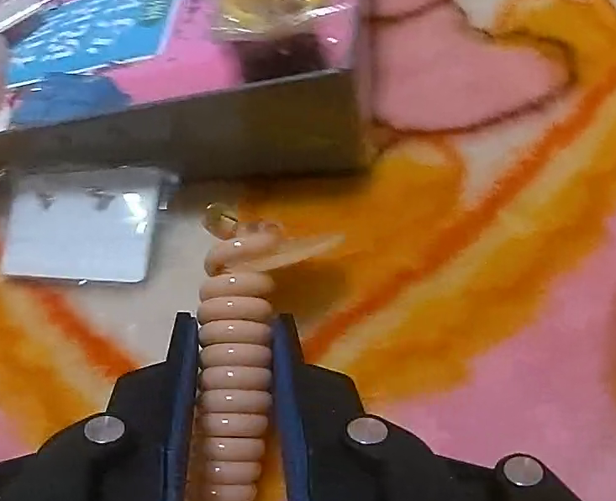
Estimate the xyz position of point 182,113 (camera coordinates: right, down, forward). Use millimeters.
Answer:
(-36, -40, 142)

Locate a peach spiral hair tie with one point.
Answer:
(230, 392)

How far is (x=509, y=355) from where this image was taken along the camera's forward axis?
4.72 inches

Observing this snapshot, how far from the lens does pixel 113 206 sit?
0.163m

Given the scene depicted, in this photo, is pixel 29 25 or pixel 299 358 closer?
pixel 299 358

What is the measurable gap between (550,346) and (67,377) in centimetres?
13.5

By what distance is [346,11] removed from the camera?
0.200m

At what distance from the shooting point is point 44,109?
0.174 metres

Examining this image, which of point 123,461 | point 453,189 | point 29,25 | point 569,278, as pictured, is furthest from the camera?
point 29,25

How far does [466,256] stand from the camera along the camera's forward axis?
138 mm

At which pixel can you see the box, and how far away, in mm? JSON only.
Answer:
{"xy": [113, 148], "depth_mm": 158}

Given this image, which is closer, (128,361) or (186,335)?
(186,335)

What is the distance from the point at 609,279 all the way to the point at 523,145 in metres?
0.052

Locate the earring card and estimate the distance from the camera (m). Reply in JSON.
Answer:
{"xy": [83, 240], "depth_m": 0.162}

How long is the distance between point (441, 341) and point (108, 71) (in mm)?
191

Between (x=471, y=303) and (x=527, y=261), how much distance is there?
20 mm

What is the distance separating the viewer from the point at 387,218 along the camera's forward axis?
151mm

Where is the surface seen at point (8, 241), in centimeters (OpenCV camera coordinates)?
(-11.1, -0.2, 17.0)

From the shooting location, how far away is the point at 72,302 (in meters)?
0.156

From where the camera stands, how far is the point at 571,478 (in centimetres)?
10.1
